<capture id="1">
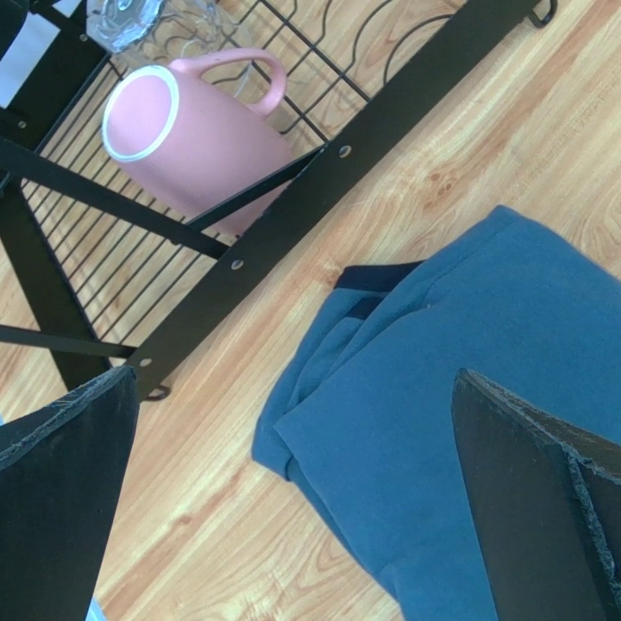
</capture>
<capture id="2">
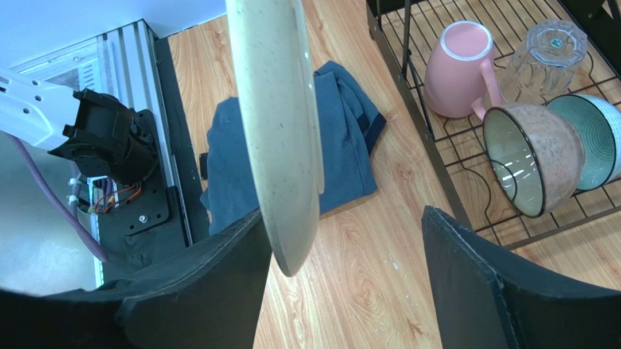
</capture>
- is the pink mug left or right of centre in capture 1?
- Left
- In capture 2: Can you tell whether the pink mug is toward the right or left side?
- Right
